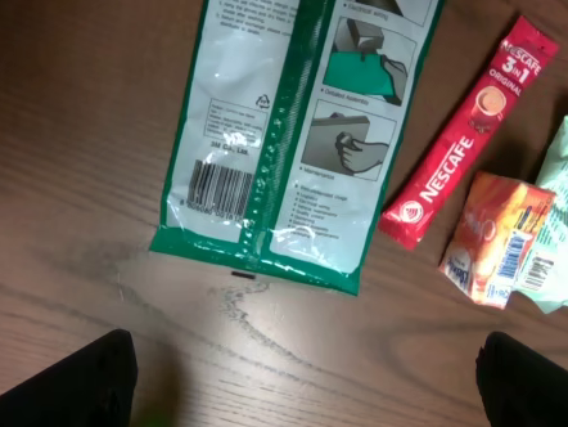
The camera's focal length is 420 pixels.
Input: Width of the orange packet please. I need it in inches. Roughly is fine.
Output: 2in
Input: Checking: how far is the barcode seen at [219, 184] from my camera right now in inches? Roughly is fine.
Output: 10in
Input: How long is the orange packet physically in inches? Roughly is fine.
Output: 3in
Input: If you stretched a string from the orange packet seen at [508, 206] straight to the barcode seen at [219, 184], how long would it be in inches? Roughly is fine.
Output: 7in
